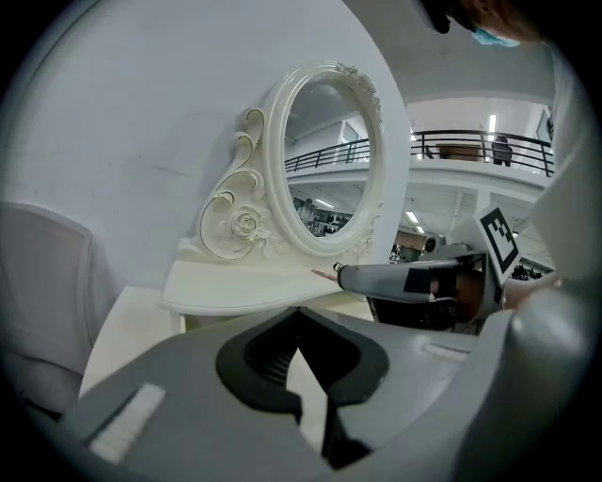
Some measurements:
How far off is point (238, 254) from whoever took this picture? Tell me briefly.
Its depth is about 284 mm.
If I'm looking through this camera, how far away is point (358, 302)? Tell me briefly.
Looks like 471 mm.
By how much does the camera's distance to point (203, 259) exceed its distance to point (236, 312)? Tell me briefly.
By about 76 mm.
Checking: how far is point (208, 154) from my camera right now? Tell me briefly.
The depth is 233 mm.
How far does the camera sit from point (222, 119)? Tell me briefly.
Somewhere near 221 mm.
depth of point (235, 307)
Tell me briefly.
Depth: 169 mm.
